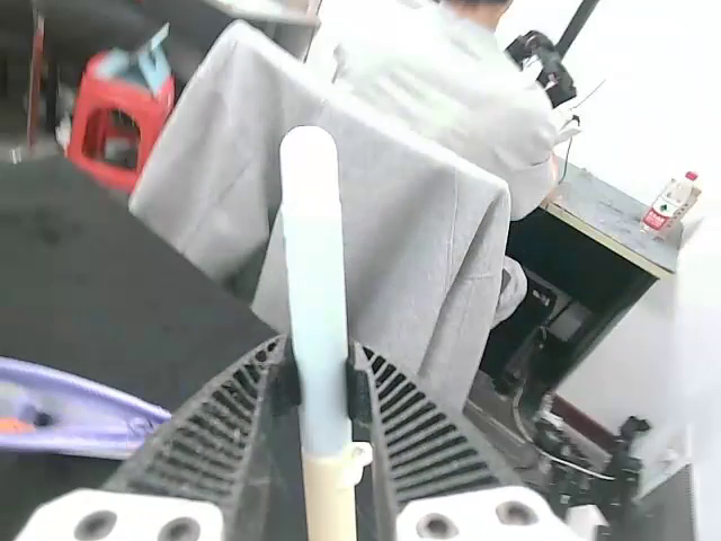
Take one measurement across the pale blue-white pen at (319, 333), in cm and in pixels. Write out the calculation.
Real size ≈ 1.4 cm
Edge pixels: (291, 336), (346, 332)
Size in pixels = √((346 - 291)² + (336 - 332)²) = 55 px
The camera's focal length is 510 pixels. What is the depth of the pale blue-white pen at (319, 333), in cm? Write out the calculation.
Depth = focal length × real size / size in pixels = 510 × 1.4 / 55 = 13.0 cm
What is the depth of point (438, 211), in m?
0.67
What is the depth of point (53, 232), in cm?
63.0
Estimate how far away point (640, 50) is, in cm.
173.3
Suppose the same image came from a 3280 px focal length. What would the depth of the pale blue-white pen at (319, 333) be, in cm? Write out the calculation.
Depth = focal length × real size / size in pixels = 3280 × 1.4 / 55 = 83.5 cm
